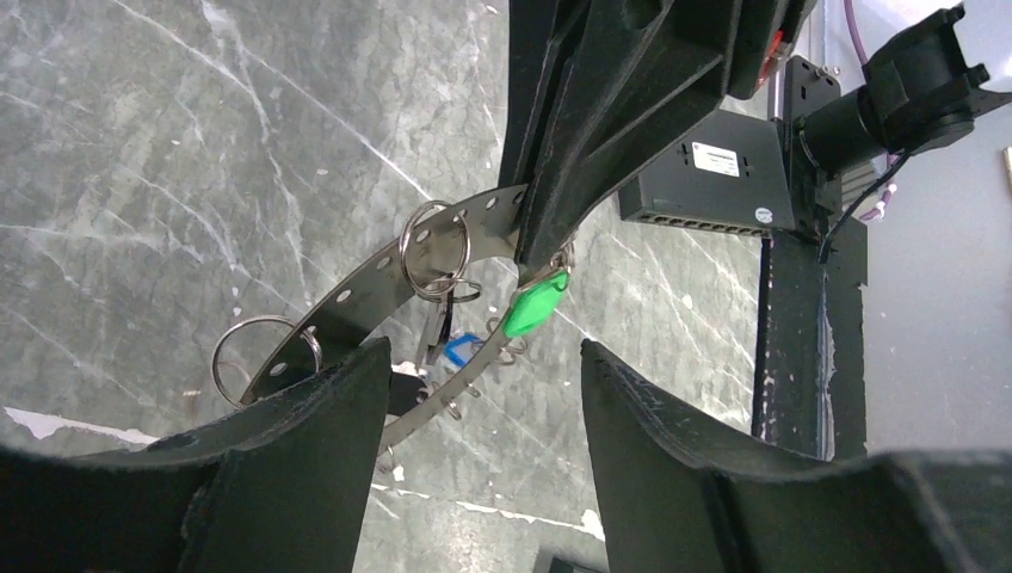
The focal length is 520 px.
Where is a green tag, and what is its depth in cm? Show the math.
Pixel: (536, 303)
Edges: (503, 329), (567, 284)
Size in the image = sqrt((567 - 503)^2 + (329 - 284)^2) = 78 px
Actual size: about 3.1 cm
Distance from the camera = focal length * actual size / size in the image = 520 * 3.1 / 78 = 20.7 cm
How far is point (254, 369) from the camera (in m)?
0.27
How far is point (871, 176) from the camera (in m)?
0.50
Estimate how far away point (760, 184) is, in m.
0.42
